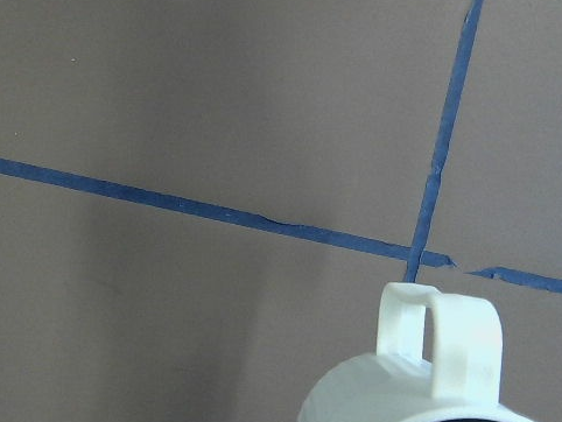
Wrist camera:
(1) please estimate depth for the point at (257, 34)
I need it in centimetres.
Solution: 36.0 cm
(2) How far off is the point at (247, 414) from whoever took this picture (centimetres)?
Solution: 38.2 cm
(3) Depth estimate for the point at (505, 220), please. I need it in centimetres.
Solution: 38.1 cm
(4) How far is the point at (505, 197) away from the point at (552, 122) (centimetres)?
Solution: 6.0 cm
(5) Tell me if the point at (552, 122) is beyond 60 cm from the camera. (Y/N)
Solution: N
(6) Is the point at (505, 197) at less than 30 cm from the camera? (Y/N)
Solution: N
